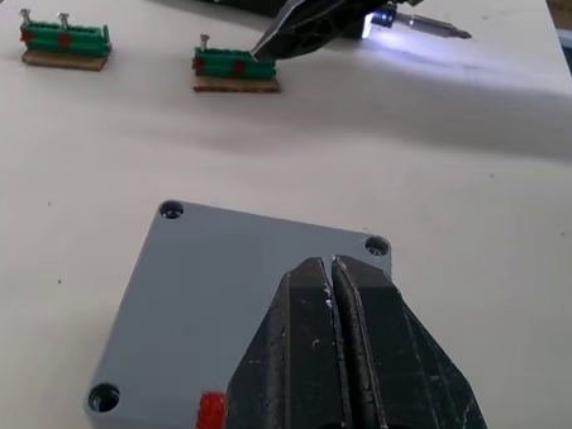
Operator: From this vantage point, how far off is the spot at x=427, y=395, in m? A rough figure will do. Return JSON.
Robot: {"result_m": 0.06}
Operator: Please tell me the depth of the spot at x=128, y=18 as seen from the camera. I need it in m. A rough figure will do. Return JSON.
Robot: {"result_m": 0.33}
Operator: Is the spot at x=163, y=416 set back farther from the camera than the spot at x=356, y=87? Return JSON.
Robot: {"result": false}
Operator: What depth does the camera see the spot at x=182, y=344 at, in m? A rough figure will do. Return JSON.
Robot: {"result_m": 0.13}
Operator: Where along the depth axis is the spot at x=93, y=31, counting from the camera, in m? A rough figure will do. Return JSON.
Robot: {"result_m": 0.29}
